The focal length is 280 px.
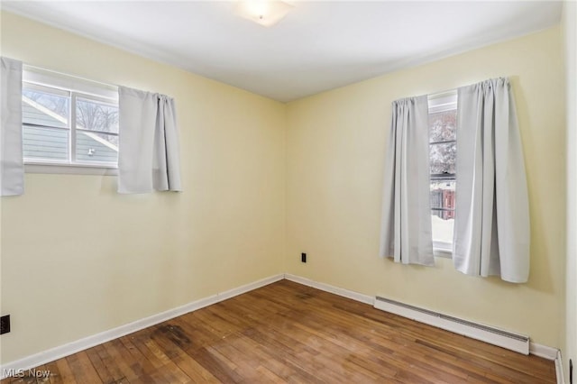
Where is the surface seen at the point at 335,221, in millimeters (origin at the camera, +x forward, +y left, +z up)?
(3484, -579, -359)

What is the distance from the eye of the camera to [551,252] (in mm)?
2145

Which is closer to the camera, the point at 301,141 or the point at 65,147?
the point at 65,147

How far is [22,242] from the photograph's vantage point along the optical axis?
202cm

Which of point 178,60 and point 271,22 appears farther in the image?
point 178,60

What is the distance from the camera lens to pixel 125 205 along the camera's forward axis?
8.23 feet

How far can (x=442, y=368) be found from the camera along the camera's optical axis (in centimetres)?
204

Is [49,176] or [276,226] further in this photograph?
[276,226]

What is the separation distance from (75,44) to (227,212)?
2030mm

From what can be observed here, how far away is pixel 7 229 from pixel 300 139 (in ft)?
9.78

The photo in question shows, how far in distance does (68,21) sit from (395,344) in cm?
356

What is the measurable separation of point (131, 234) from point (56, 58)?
149 cm

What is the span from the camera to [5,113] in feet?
6.22

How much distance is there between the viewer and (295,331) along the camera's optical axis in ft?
8.43

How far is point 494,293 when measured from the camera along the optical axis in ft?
7.86

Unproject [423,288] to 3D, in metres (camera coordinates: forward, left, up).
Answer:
(2.80, -1.33, -0.95)

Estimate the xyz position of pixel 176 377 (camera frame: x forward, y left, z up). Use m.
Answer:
(1.94, 0.77, -1.26)

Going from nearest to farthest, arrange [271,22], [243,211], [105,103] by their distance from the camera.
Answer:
[271,22] → [105,103] → [243,211]

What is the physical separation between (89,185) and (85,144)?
33cm

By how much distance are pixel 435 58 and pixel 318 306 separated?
2.75 meters

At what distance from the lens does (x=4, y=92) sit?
1890mm

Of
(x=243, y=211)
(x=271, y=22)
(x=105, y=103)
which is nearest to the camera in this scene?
(x=271, y=22)

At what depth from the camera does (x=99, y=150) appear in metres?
2.38
